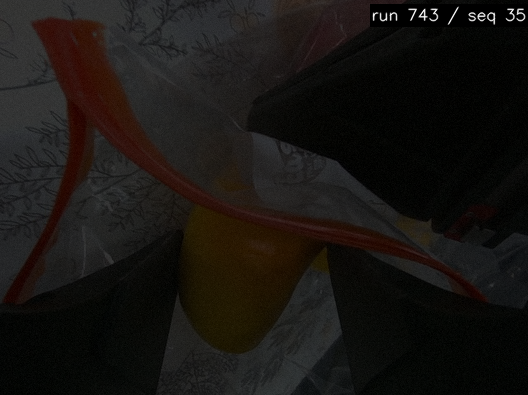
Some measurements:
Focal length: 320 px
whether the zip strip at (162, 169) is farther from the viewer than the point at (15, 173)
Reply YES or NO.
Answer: NO.
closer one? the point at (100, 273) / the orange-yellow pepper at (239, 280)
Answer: point at (100, 273)
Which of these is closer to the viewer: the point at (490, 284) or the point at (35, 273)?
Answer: point at (35, 273)
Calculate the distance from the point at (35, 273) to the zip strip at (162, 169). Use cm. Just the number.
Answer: 8.3
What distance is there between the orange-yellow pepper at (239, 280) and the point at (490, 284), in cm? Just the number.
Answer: 31.8
